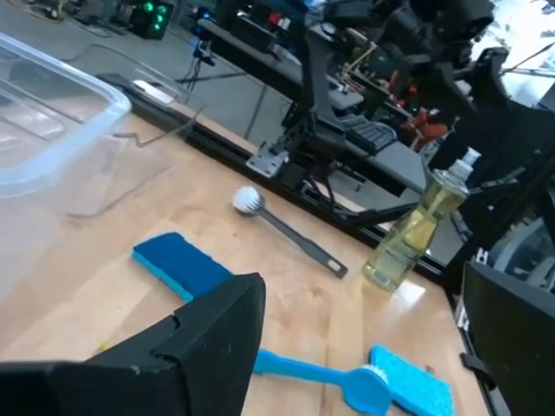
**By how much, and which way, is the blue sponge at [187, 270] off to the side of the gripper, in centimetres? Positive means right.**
-15.0

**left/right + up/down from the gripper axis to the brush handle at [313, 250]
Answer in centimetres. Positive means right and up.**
[-2.9, -18.6]

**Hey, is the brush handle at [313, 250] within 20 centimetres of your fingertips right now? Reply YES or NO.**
NO

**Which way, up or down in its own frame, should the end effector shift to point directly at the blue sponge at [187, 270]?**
down

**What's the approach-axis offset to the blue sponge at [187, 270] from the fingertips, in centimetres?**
23.8

